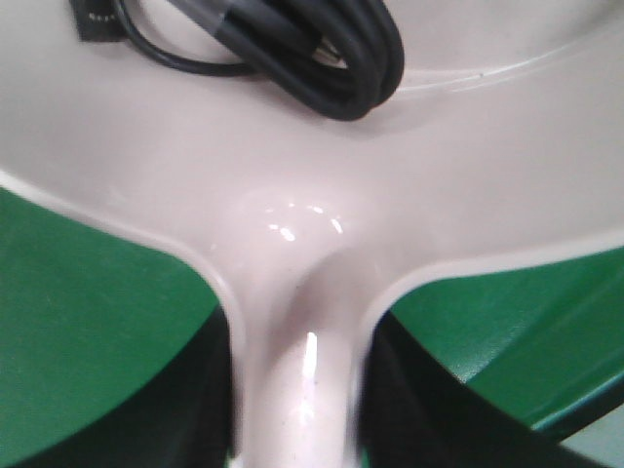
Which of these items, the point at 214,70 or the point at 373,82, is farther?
the point at 214,70

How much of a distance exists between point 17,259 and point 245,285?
129mm

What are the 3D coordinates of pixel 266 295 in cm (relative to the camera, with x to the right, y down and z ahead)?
(-0.7, 1.9, 10.8)

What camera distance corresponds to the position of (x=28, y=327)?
0.219m

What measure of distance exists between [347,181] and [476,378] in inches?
4.83

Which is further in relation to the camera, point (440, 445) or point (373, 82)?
point (373, 82)

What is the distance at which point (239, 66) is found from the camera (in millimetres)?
128

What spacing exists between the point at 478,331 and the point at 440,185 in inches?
4.00

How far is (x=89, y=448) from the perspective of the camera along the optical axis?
0.197ft

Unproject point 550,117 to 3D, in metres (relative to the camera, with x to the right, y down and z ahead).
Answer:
(0.058, -0.022, 0.112)

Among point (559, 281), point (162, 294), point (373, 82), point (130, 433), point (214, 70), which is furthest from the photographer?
point (162, 294)

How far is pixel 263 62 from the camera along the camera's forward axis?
0.110m

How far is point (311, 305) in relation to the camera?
0.115 meters

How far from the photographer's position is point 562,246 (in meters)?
0.094

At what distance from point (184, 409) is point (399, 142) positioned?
0.268 ft

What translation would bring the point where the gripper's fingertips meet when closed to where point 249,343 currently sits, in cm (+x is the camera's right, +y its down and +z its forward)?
(-1.1, -0.1, -1.2)

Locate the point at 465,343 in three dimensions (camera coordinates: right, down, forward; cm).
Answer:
(6.5, 5.1, 18.9)

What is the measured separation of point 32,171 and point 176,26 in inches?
2.16

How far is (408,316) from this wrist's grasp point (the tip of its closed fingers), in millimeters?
82

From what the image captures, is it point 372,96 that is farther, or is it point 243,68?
point 243,68

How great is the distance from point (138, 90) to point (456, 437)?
102mm

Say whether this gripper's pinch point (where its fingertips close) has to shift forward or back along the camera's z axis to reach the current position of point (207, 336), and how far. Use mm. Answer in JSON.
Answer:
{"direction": "back", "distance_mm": 28}

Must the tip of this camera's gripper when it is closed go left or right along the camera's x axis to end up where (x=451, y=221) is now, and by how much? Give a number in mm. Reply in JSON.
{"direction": "right", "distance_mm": 33}

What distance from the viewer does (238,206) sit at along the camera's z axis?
115mm

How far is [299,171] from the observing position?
0.121 m

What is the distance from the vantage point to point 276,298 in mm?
114

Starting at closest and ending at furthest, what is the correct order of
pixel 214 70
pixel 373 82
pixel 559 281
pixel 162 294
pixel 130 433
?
pixel 130 433
pixel 373 82
pixel 214 70
pixel 559 281
pixel 162 294
